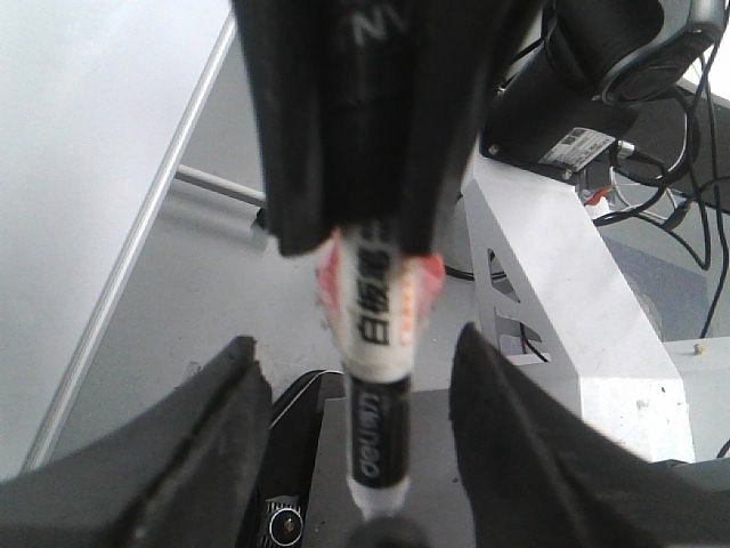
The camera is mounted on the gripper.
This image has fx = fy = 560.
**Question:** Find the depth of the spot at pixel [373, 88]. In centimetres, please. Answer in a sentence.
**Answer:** The spot at pixel [373, 88] sits 8.9 cm from the camera.

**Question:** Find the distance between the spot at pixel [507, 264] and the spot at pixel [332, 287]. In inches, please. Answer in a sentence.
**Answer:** In the real scene, the spot at pixel [507, 264] and the spot at pixel [332, 287] are separated by 15.5 in, point to point.

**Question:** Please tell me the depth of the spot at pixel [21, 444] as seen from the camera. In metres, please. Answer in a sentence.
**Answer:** The camera is separated from the spot at pixel [21, 444] by 0.330 m.

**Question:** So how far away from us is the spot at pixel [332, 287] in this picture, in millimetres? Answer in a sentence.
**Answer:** The spot at pixel [332, 287] sits 118 mm from the camera.

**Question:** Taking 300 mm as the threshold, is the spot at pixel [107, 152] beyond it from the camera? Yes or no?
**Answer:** yes

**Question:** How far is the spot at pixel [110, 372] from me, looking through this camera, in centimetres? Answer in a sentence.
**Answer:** In this image, the depth of the spot at pixel [110, 372] is roughly 100.3 cm.

